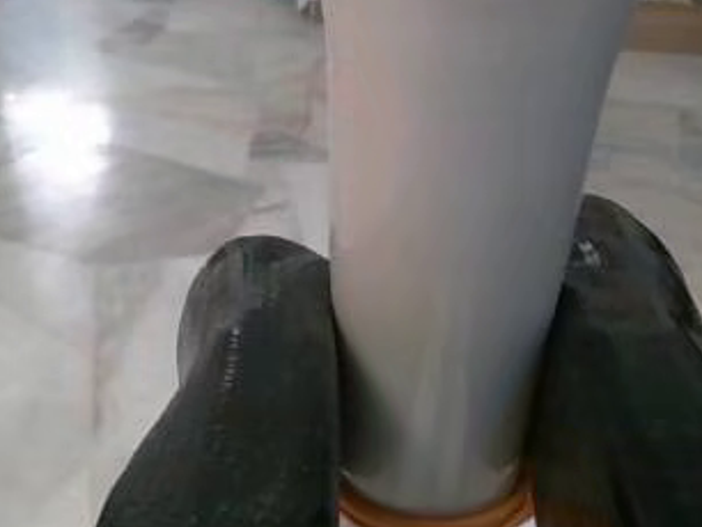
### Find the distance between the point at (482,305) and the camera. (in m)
0.076 m

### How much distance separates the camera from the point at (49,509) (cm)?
102.3 cm

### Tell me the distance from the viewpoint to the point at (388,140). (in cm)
6.8 cm

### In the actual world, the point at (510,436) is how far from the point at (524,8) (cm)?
4.5 cm

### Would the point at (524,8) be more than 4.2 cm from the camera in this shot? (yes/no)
yes

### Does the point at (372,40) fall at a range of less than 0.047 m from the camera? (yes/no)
no

